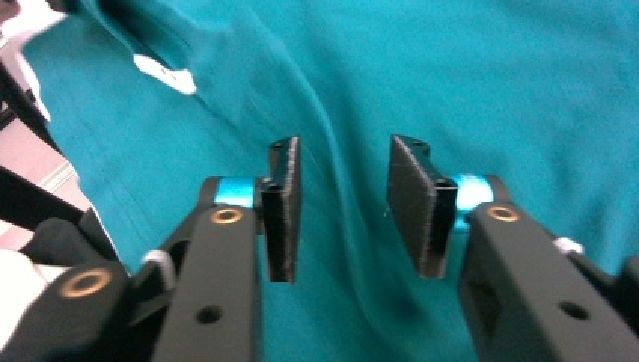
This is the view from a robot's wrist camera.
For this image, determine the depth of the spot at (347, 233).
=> 141mm.
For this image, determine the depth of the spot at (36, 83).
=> 227mm.
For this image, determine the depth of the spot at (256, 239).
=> 69mm.
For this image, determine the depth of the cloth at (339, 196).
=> 145mm.
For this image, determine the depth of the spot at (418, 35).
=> 157mm.
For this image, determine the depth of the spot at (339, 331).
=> 138mm.
